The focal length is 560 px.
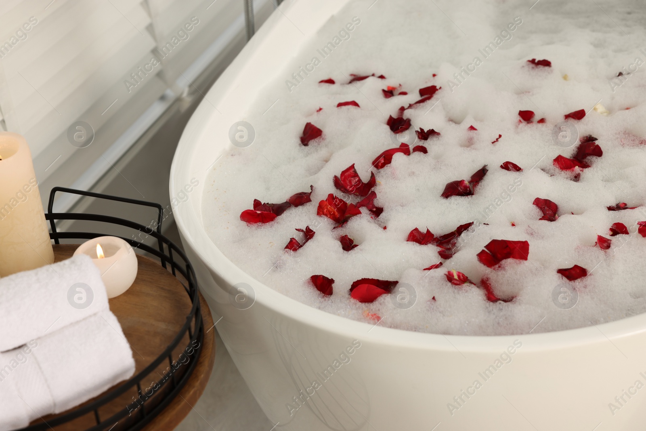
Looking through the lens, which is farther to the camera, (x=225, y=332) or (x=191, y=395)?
(x=225, y=332)

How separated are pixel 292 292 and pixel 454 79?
0.98 meters

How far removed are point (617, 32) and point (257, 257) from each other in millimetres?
1652

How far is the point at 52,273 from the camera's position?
83 centimetres

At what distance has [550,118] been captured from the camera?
65.8 inches

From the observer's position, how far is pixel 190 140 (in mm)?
1391

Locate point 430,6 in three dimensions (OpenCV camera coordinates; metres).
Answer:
(0.42, -0.81, 2.18)

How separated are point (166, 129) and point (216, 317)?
968mm

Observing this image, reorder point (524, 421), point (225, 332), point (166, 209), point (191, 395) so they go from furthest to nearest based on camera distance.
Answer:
point (166, 209), point (225, 332), point (524, 421), point (191, 395)

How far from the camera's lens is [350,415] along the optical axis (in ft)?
3.71

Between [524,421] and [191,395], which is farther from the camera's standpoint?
[524,421]

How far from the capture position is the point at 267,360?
118cm

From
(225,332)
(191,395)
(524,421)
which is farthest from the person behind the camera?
(225,332)

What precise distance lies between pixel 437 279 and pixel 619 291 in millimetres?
367

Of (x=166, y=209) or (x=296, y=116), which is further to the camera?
(x=166, y=209)

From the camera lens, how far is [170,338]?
92cm

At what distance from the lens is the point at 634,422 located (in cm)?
111

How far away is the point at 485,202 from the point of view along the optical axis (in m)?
1.39

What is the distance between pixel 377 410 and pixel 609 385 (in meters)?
0.42

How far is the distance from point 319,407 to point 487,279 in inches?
17.4

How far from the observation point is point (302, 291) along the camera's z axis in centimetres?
119

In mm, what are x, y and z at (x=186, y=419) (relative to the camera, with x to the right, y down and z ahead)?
(-414, 621, 1712)

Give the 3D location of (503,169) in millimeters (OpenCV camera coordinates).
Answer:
(469, -121, 1466)
